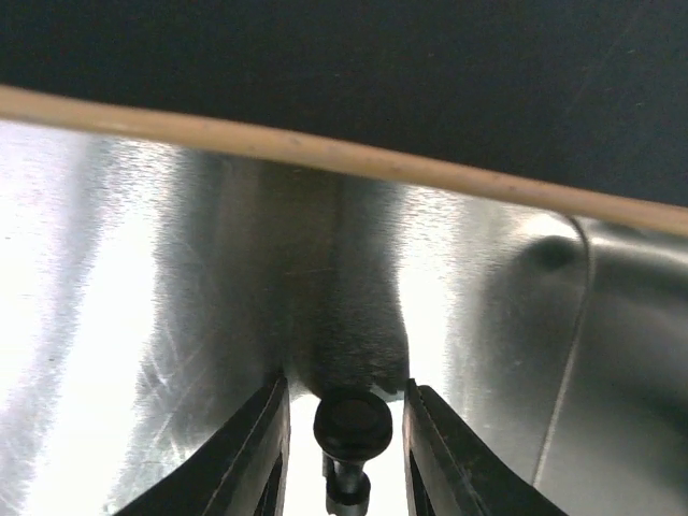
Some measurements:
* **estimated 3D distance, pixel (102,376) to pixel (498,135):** 10.3cm.
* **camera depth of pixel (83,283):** 8.6cm.
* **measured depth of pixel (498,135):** 9.5cm.
